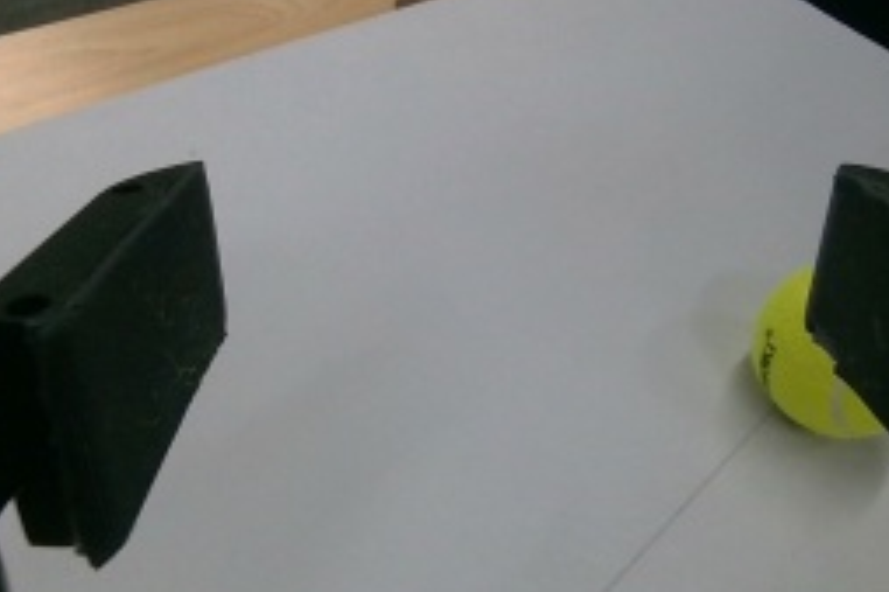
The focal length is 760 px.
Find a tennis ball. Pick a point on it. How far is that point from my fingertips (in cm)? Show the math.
Where the fingertips would meet: pixel (502, 240), depth ≈ 10.8 cm
Tennis ball: pixel (817, 401), depth ≈ 27.0 cm
Ahead = object depth - fingertip depth = 27.0 - 10.8 = 16.2 cm
Right of the fingertips ≈ 11.9 cm
Down from the fingertips ≈ 5.0 cm
Distance = √(ahead² + right² + down²) = √(16.2² + 11.9² + 5.0²) = 20.7 cm
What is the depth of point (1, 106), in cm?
37.3
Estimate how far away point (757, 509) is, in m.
0.27
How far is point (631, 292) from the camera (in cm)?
33.4
